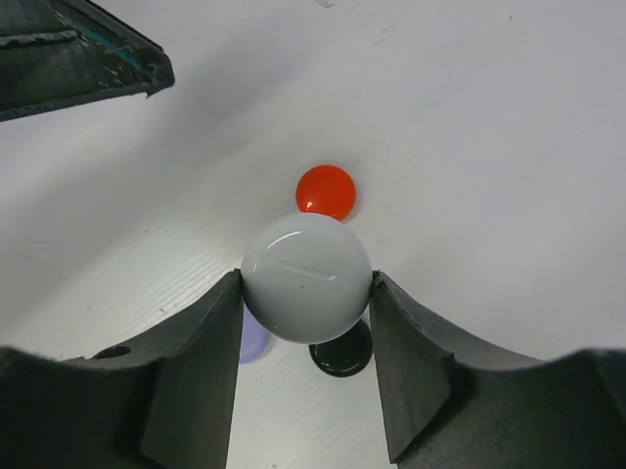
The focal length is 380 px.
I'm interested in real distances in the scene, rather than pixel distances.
Query: Please give distance of the spot at (460, 152) from the spot at (25, 194). No need to be exact.
Result: About 38 centimeters apart.
Query: What's the distance from my viewpoint to the spot at (25, 194)? No need to be exact.
Result: 34 centimeters or so.
Query: What distance separates the spot at (438, 328) from the spot at (558, 200)? No need to be exact.
Result: Estimated: 29 centimeters.
